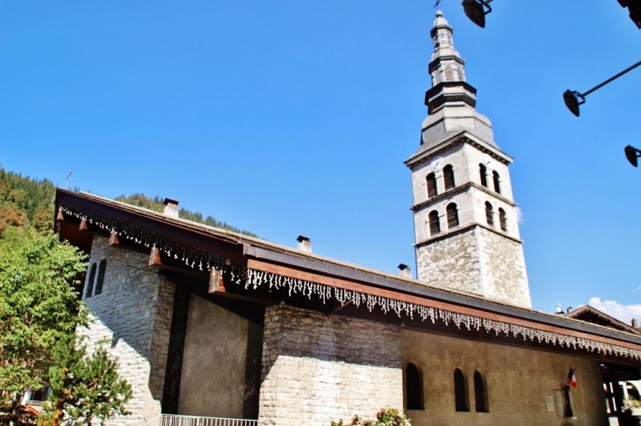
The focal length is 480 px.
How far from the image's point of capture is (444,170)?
24.8 m

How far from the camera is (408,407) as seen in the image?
10.4 m

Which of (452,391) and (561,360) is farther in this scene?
(561,360)

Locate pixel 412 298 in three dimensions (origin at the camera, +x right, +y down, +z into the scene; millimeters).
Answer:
(1514, 1405, 7898)

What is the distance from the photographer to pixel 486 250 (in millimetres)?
21656

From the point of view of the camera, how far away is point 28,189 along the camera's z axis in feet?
235

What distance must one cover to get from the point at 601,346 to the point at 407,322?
4511 mm

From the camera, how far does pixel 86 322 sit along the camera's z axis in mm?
11383

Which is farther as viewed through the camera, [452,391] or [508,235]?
[508,235]

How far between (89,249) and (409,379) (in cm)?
1042

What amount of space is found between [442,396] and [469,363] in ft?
4.22

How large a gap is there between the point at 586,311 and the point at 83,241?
17.5 metres

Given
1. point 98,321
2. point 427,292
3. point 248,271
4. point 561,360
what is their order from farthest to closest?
point 561,360, point 98,321, point 427,292, point 248,271

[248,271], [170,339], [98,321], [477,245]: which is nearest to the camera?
[248,271]

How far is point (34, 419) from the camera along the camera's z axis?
1013 cm

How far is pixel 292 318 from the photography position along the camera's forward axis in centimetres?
823

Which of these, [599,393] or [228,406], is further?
[599,393]

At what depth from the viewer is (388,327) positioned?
9.55m

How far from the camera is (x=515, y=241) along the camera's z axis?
78.5ft

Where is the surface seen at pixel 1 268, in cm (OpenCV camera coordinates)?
(-759, 132, 1139)

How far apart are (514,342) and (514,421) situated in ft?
6.33

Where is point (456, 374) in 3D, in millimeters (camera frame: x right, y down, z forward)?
(3283, 3910, 11586)

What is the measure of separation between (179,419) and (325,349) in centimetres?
290
